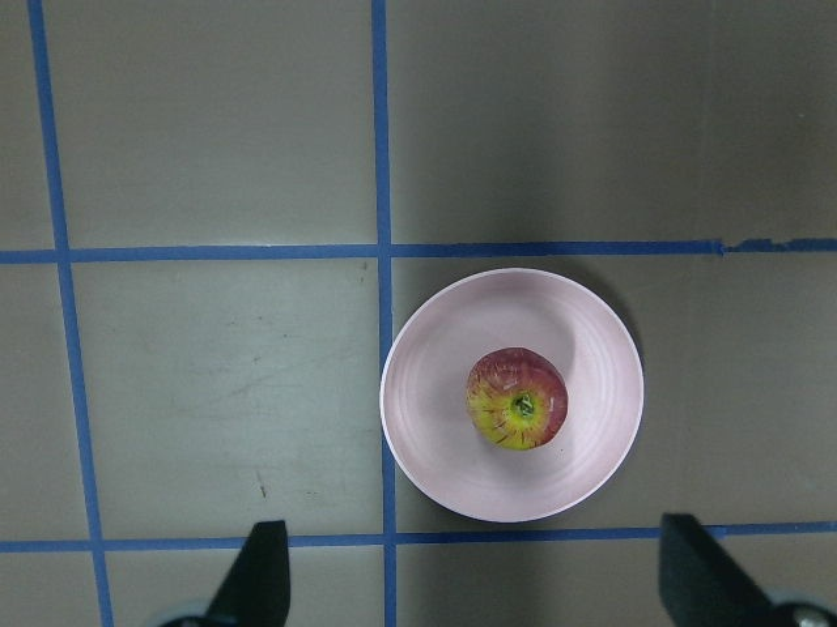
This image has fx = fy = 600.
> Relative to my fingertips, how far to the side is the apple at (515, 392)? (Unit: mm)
right by 51
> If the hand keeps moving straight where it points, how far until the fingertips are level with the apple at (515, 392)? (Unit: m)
0.248
